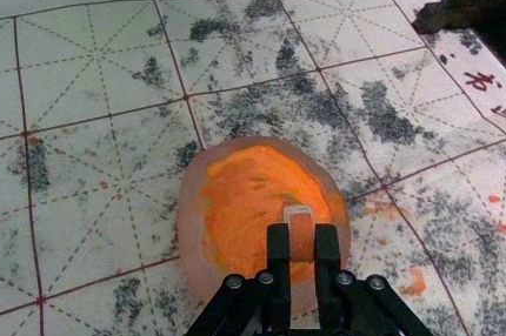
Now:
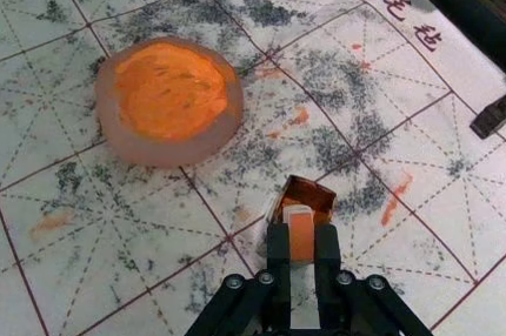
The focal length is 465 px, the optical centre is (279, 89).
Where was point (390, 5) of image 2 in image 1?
out of view
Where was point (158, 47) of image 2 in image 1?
[260, 150]
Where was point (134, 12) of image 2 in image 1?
[238, 90]
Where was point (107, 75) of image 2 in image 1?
[197, 175]
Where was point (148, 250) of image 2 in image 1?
out of view
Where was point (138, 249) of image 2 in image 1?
out of view
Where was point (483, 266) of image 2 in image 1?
out of view
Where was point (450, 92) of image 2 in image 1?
out of view
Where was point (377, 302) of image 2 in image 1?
on the gripper
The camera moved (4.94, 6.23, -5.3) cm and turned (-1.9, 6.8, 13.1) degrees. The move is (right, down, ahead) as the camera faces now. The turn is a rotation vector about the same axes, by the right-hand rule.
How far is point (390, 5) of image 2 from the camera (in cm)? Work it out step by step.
Match in image 1: out of view, so can't triangulate
Estimated depth ≈ 38.0 cm
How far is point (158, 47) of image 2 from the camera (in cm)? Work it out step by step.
Match in image 1: (260, 150)
Lens distortion: small
Corrected for the turn = (260, 150) rotated by (1.9, -6.8, -13.1) degrees = (218, 144)
Parallax in y = 144 - 47 = 97 px
Pixels from centre = 144 - 89 = 55 px
Depth = (focal length * move down - pixels from centre * move ahead) / parallax = (465 * 6.23 - 55 * (-5.3)) / 97 = (2896.95 - (-291.5)) / 97 = 3188.45 / 97 = 32.9 cm
